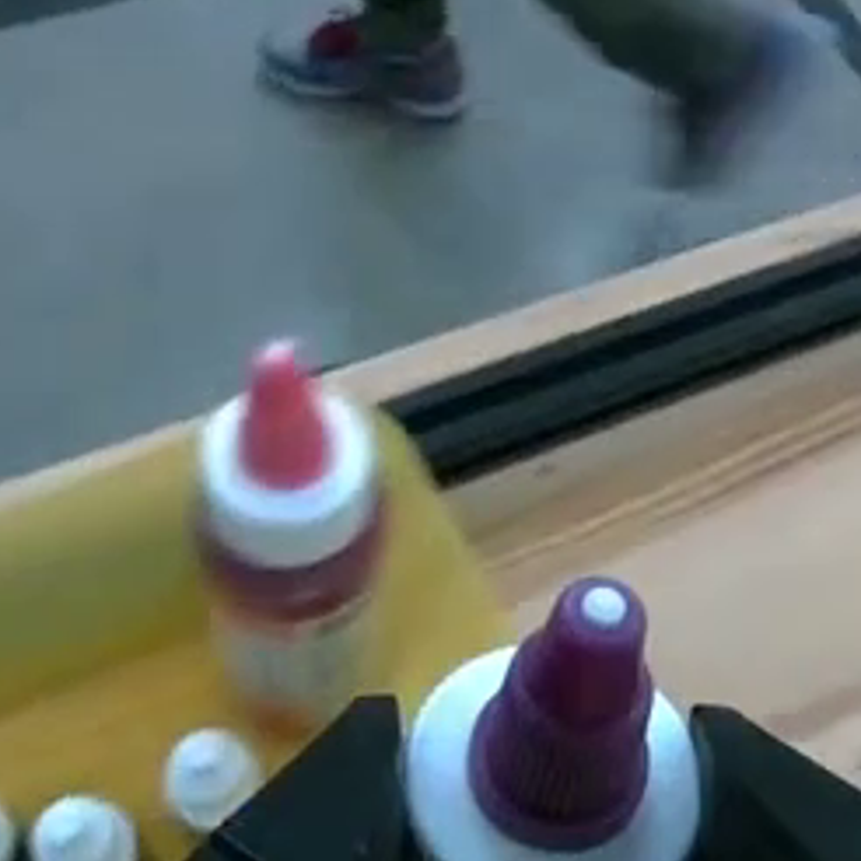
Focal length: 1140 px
> Would a depth camera at this viewpoint give the purple cap seen at (558, 740) a greater depth reading than the small bottle seen at (288, 449)?
no
> If the purple cap seen at (558, 740) is to end up where the small bottle seen at (288, 449) is now, must it go left or right in the camera view?
left
> If the camera may only move in a straight line, which of the purple cap seen at (558, 740) or the small bottle seen at (288, 449) is the shorter trip to bump?
the purple cap
> A puck slides from the small bottle seen at (288, 449) horizontally toward the right border of the image. Will it go over the image's central vertical line?
yes
> If the robot must leave behind whichever item appears nearer the bottom of the photo, which of the small bottle seen at (288, 449) or the purple cap seen at (558, 740) does it take?
the small bottle
